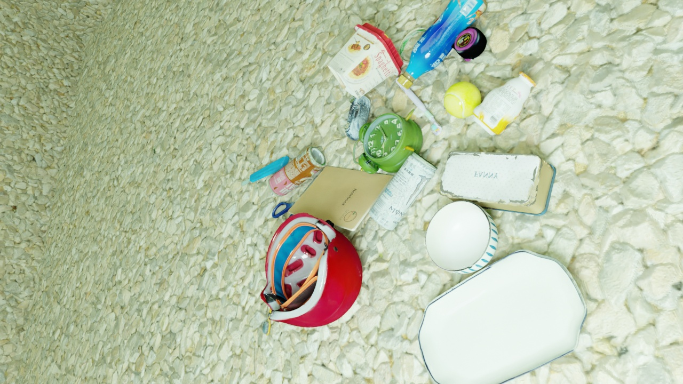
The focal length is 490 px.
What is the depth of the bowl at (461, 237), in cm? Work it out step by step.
Endpoints: (461, 200), (461, 273)
Real span ≈ 11.8 cm
Apparent span = 273 − 200 = 73 px
Distance = focal length × real span ÷ apparent span = 490 × 11.8 ÷ 73 = 79.2 cm
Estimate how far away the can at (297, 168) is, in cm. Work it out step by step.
Endpoints: (272, 190), (323, 153)
Real span ≈ 14.8 cm
Apparent span = √((323 − 272)² + (190 − 153)²) = 63 px
Distance = focal length × real span ÷ apparent span = 490 × 14.8 ÷ 63 = 115.1 cm
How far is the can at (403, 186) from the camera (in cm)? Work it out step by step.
Endpoints: (425, 160), (378, 223)
Real span ≈ 14.9 cm
Apparent span = √((425 − 378)² + (223 − 160)²) = 79 px
Distance = focal length × real span ÷ apparent span = 490 × 14.9 ÷ 79 = 92.4 cm
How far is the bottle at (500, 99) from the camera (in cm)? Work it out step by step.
Endpoints: (528, 76), (482, 127)
Real span ≈ 11.6 cm
Apparent span = √((528 − 482)² + (127 − 76)²) = 69 px
Distance = focal length × real span ÷ apparent span = 490 × 11.6 ÷ 69 = 82.4 cm
